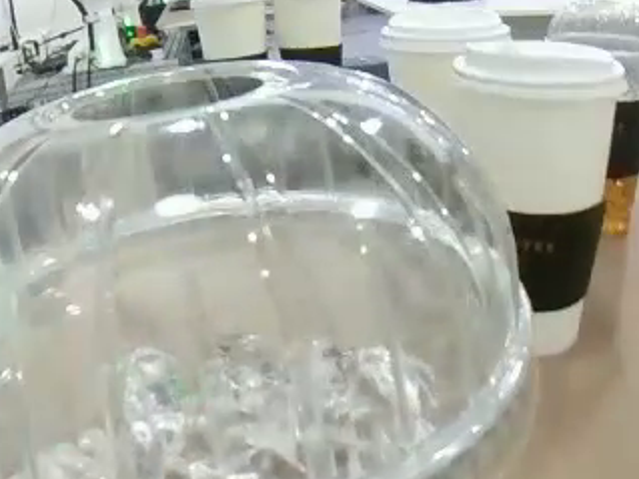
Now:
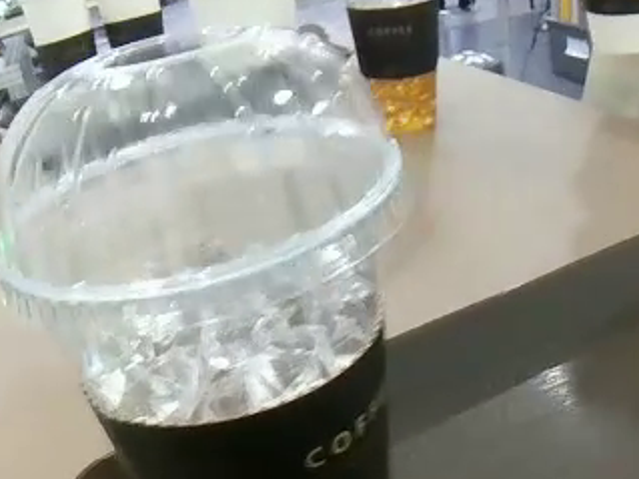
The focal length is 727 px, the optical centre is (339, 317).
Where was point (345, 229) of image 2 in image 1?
moved
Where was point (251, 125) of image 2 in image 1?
moved
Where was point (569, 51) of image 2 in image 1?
out of view
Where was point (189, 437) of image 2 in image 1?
moved
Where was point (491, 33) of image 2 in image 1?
out of view
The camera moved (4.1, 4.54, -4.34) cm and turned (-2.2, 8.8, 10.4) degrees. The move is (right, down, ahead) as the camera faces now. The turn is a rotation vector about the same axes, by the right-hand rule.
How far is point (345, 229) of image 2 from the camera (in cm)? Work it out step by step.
In image 1: it moved, so can't triangulate
Estimated depth ≈ 12.8 cm
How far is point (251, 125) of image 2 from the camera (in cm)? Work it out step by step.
In image 1: it moved, so can't triangulate
Estimated depth ≈ 12.4 cm
